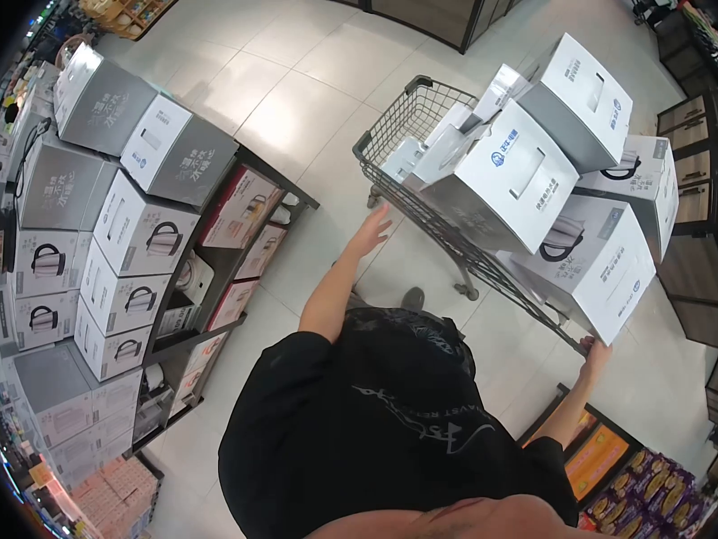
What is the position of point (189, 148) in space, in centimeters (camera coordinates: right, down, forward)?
(-66.0, -45.9, 84.1)

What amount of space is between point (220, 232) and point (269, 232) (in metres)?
0.401

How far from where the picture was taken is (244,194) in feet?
2.619

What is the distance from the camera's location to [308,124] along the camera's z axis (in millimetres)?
1499

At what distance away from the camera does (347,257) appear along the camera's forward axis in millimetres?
570

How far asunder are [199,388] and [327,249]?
131.6cm

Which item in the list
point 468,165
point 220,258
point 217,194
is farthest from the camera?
point 220,258

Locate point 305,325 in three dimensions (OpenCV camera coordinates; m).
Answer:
(-0.083, 0.086, 0.413)

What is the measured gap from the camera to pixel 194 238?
2.253ft

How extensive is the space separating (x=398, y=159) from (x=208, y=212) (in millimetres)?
566

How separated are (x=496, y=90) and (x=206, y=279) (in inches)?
46.73

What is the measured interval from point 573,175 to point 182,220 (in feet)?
2.766

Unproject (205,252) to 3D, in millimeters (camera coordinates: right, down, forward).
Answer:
(-645, -71, 1034)

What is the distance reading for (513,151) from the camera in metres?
0.341

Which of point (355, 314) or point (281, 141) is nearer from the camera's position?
point (355, 314)

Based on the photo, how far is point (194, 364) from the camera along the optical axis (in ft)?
4.044

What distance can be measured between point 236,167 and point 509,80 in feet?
2.364

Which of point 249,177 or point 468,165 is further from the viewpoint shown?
point 249,177

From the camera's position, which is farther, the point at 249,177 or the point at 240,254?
the point at 240,254

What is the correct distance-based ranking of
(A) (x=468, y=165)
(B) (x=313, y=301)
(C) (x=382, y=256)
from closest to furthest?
1. (A) (x=468, y=165)
2. (B) (x=313, y=301)
3. (C) (x=382, y=256)

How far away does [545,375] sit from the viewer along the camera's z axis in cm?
142.1

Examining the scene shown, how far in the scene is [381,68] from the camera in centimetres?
137.5

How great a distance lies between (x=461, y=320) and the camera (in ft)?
4.645
